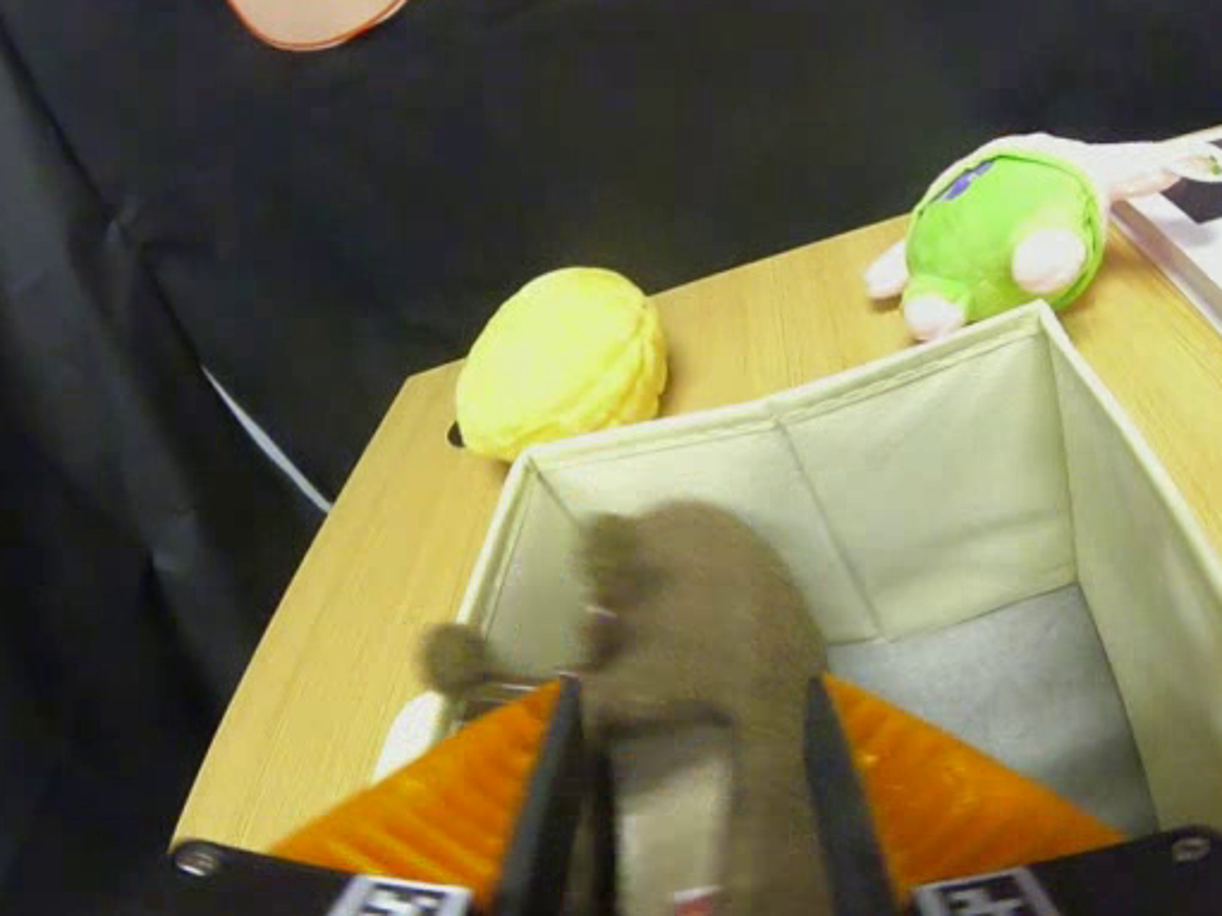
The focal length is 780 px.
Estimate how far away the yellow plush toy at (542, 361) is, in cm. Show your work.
True size: about 15.2 cm
Edges: (456, 388), (662, 325)
Apparent size = sqrt((662 - 456)^2 + (388 - 325)^2) = 215 px
Distance = focal length * true size / apparent size = 780 * 15.2 / 215 = 55.1 cm
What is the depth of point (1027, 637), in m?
0.293
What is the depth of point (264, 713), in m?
0.425
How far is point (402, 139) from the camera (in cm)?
72.6
